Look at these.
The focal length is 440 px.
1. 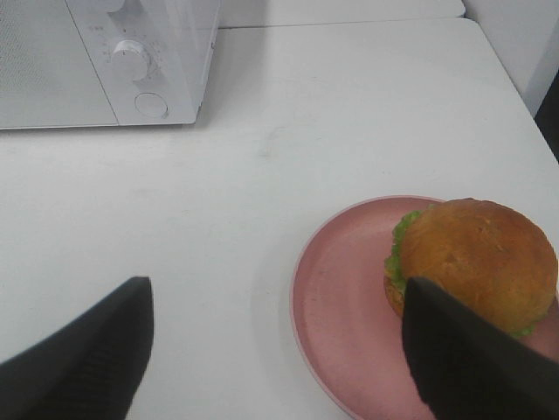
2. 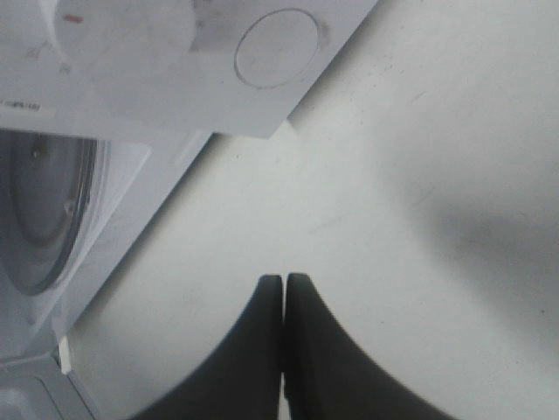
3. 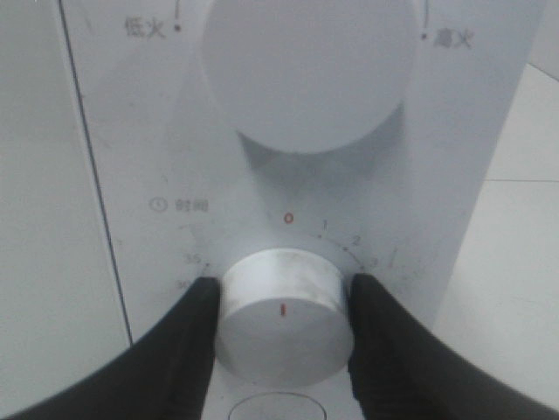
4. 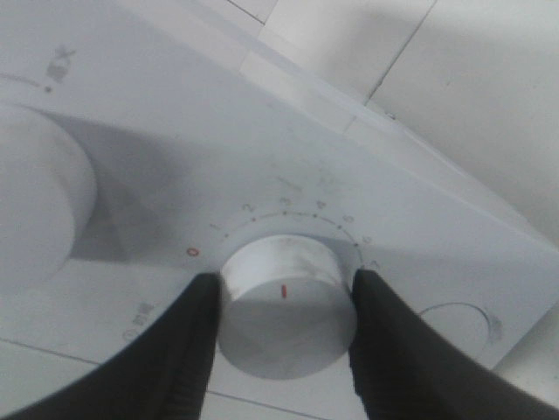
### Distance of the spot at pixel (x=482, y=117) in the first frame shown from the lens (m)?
0.531

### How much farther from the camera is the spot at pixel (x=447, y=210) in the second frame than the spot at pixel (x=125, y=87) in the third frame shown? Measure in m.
0.073

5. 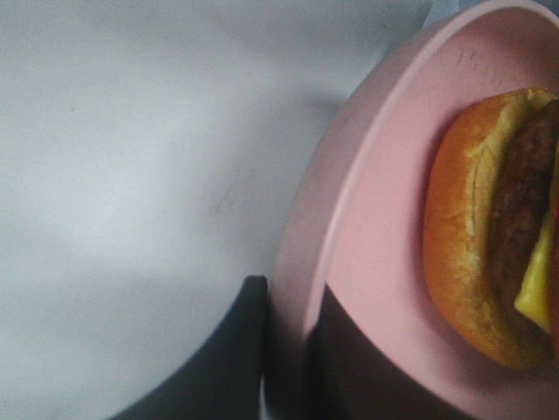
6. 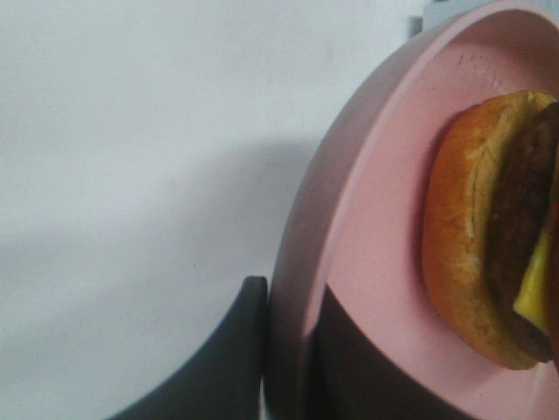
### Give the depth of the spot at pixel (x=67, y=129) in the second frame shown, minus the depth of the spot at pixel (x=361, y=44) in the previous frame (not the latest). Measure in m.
-0.107

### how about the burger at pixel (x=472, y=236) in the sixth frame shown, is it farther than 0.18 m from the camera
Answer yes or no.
no

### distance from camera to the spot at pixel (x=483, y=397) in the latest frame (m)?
0.176

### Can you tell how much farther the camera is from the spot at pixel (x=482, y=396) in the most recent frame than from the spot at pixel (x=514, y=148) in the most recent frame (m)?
0.034

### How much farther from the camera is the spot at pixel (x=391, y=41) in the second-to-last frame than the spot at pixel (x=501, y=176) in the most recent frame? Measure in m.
0.135

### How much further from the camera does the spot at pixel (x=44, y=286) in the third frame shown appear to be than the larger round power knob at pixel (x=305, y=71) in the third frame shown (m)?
0.048

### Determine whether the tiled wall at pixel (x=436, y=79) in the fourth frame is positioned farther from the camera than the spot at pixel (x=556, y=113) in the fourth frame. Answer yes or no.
yes

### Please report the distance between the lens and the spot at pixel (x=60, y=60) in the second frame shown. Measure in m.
0.133

